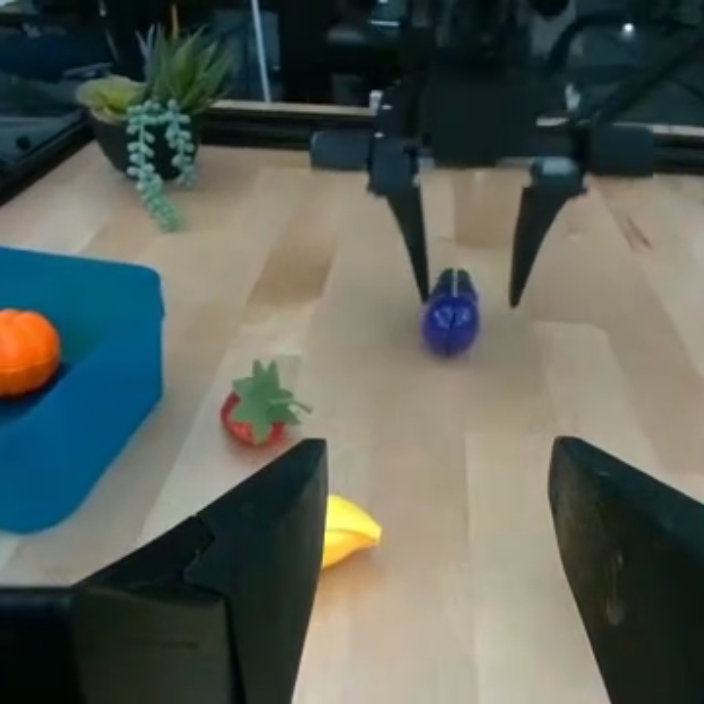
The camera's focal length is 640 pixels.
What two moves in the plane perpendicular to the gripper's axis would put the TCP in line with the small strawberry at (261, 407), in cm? 6.5 centimetres to the left, 6.7 centimetres down
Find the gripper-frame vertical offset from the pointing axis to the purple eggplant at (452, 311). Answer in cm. 4.3 centimetres down
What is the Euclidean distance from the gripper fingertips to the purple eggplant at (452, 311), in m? approx. 0.257 metres
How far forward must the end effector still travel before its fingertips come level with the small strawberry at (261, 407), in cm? approx. 17.4 centimetres
